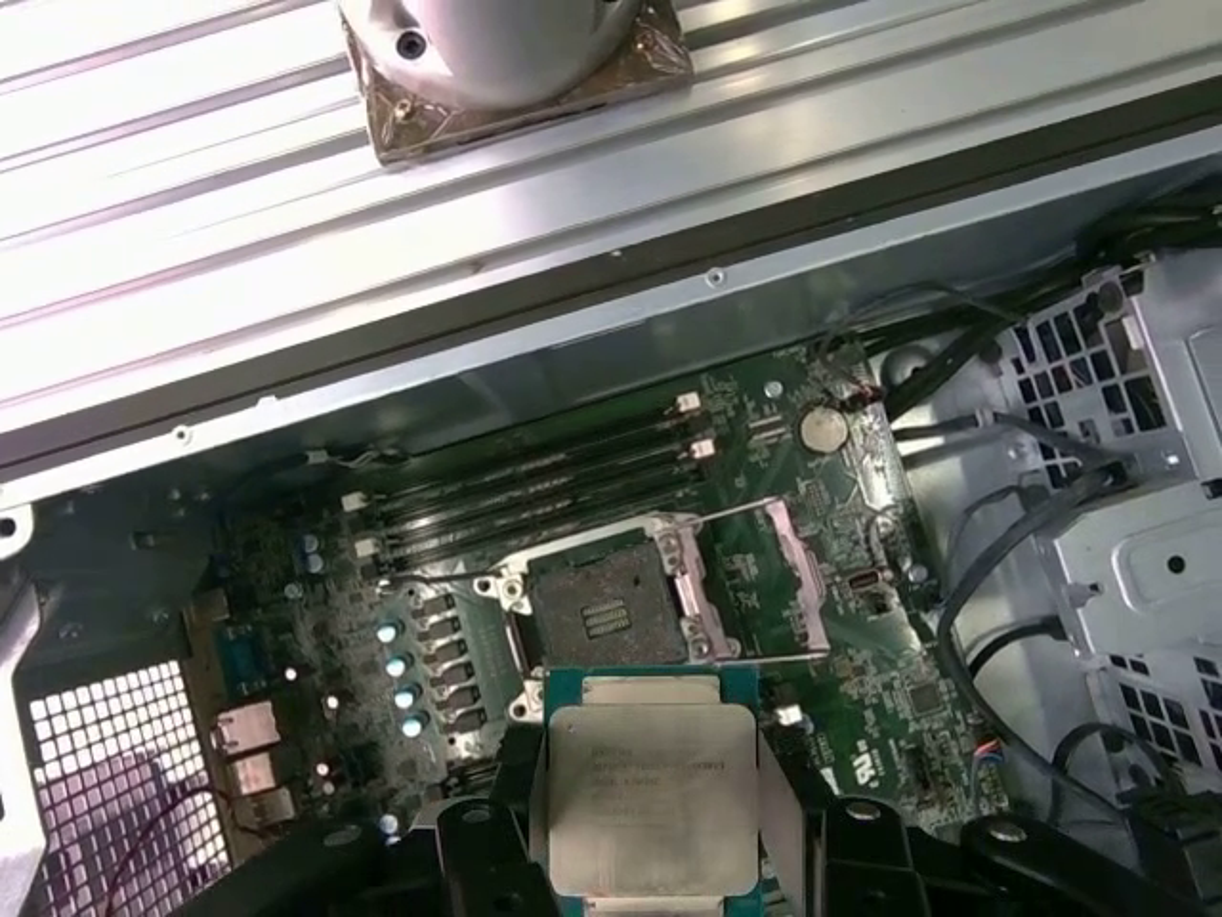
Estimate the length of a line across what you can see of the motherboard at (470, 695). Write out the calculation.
Actual size ≈ 30.6 cm
Opposite edges: (216, 762), (935, 575)
Size in pixels = √((935 − 216)² + (762 − 575)²) = 743 px
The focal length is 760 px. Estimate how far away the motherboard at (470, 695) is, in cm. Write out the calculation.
Distance = focal length × actual size ÷ size in pixels = 760 × 30.6 ÷ 743 = 31.3 cm
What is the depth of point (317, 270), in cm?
36.7
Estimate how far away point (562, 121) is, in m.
0.369
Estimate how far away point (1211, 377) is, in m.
0.250
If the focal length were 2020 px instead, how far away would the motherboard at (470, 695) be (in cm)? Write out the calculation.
Distance = focal length × actual size ÷ size in pixels = 2020 × 30.6 ÷ 743 = 83.2 cm
